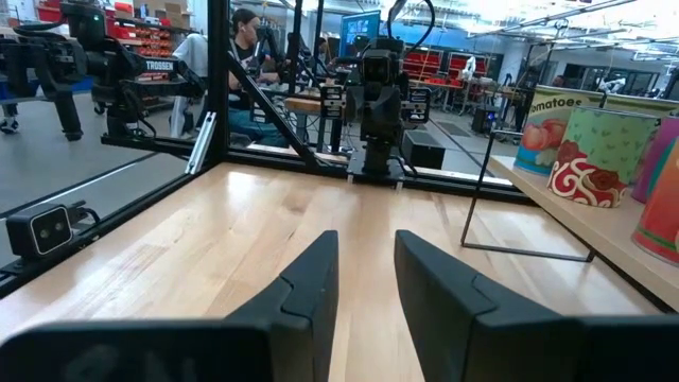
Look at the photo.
Relative to the camera, is the spot at <121, 100> farther off than the spot at <347, 301>? Answer in JSON. -> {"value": true}
If I'm looking through this camera, how far away is the spot at <40, 244> in centimetres? Answer in JSON. -> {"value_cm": 36}
By what amount is the spot at <436, 150> deeper than the spot at <132, 125> in centimetres? Answer in JSON. -> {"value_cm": 168}
